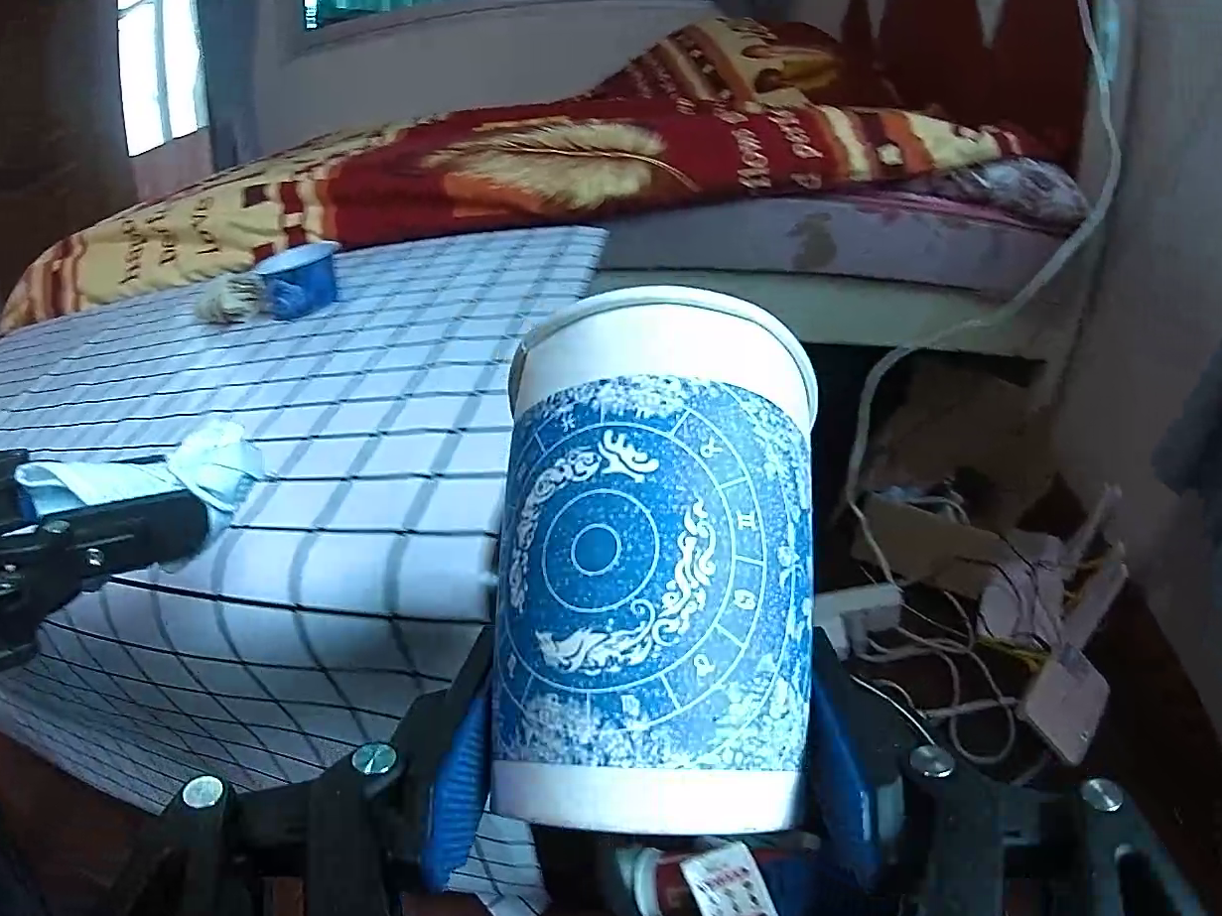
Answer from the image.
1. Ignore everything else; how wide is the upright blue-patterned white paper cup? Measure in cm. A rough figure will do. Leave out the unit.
5
